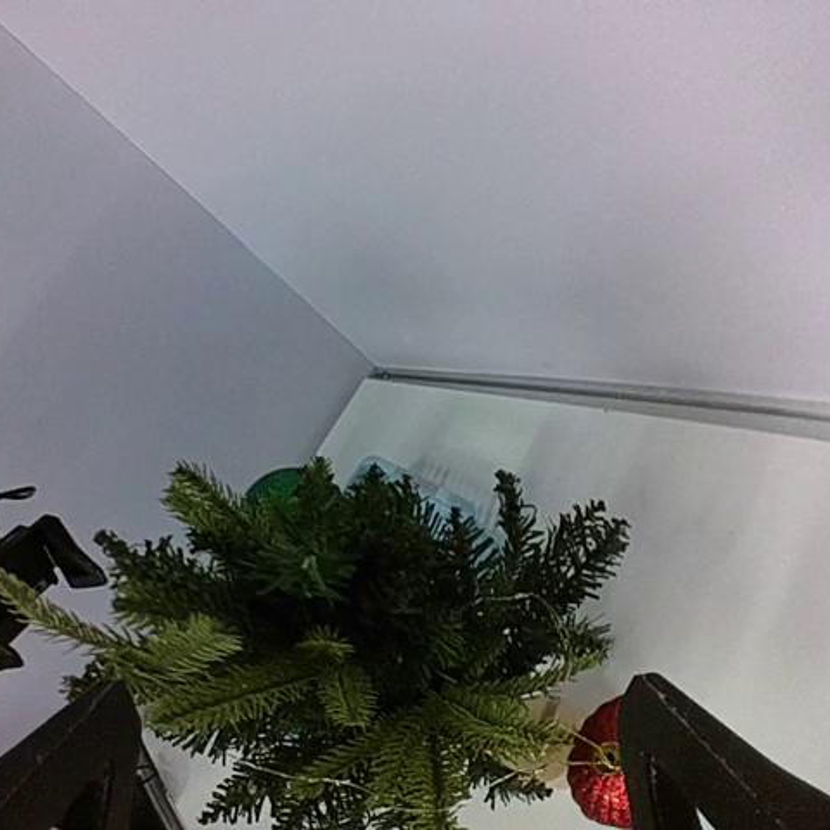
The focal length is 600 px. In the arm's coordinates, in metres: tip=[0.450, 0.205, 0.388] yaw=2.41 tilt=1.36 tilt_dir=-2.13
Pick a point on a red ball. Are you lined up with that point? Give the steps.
Red ball: pixel (600, 784)
Going straight down, the gripper lands at: (736, 814)
Error right in the image ≈ -0.008 m
Error up in the image ≈ 0.006 m
Image right, in the arm's axes = (cos(yaw), sin(yaw)) = (cos(2.41), sin(2.41)) = (-0.744, 0.668)
Image up, in the arm's axes = (-sin(yaw), cos(yaw)) = (-0.668, -0.744)
Move = error right · image right + error up · image up = -0.008 · (-0.744, 0.668) + 0.006 · (-0.668, -0.744) = (0.002, -0.010) m
Target = tip + move = (0.450, 0.205) + (0.002, -0.010) = (0.452, 0.195) m
Length of the move = √(0.002² + (-0.010)²) = 0.010 m
Lined up (within 0.02 m)? 0.010 < 0.02, so yes
